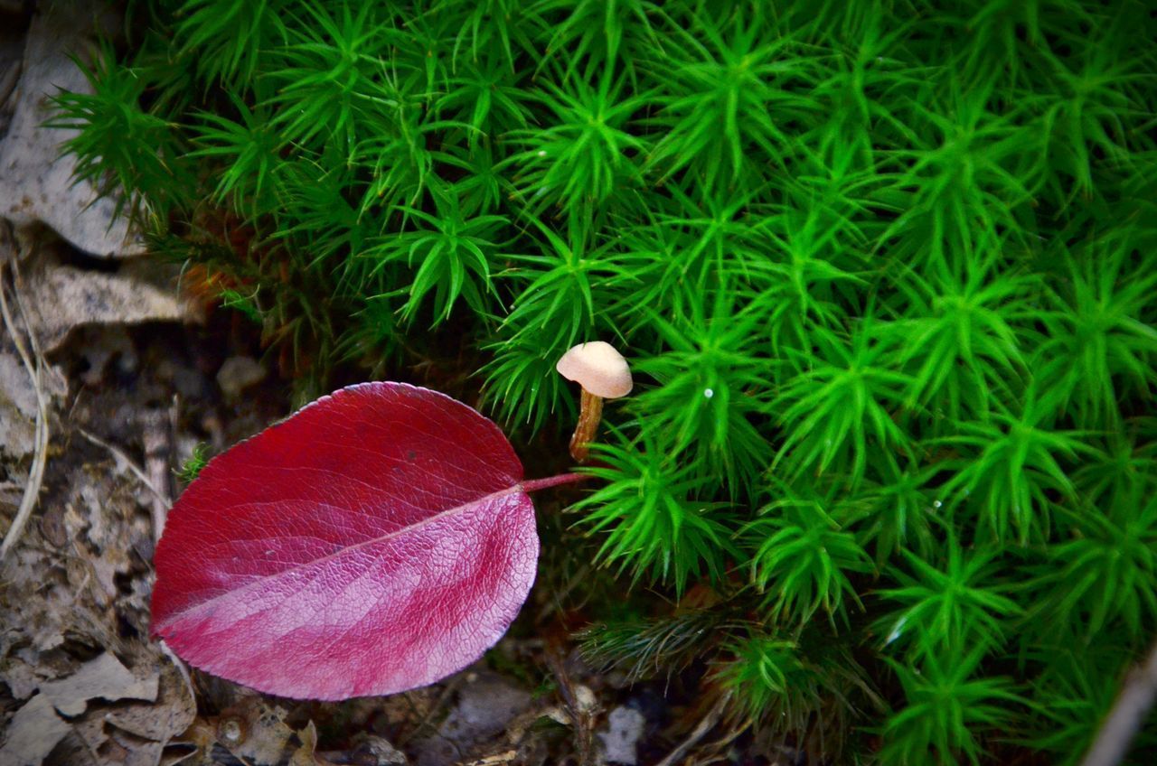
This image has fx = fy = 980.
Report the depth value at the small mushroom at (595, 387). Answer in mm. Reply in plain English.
The small mushroom at (595, 387) lies at roughly 127 millimeters from the camera.
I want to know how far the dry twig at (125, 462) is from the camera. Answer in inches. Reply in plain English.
From where the picture was taken, the dry twig at (125, 462) is about 6.0 inches away.
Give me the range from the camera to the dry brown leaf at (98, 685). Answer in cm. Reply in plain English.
Measured from the camera, the dry brown leaf at (98, 685) is 14.7 centimeters away.
